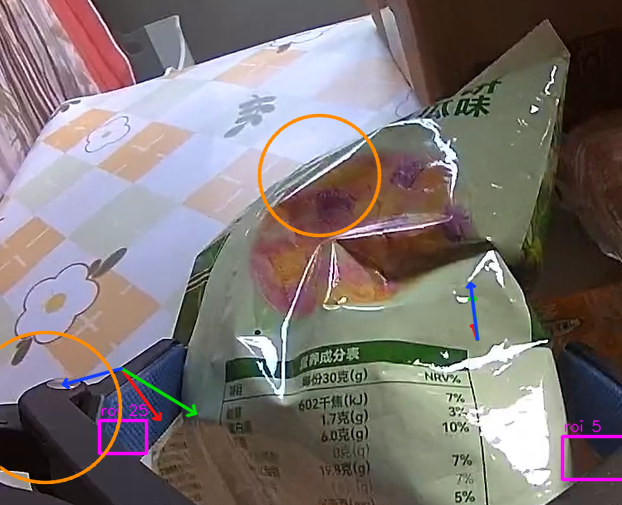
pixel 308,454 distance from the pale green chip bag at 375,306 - 3 cm.
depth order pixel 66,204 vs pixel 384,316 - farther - Pixel 66,204.
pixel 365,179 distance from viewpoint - 14 cm.
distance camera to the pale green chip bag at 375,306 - 12 cm.
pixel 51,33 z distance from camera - 60 cm.
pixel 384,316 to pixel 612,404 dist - 5 cm.
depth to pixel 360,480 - 10 cm.
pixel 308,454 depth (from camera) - 11 cm.
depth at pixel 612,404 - 10 cm.
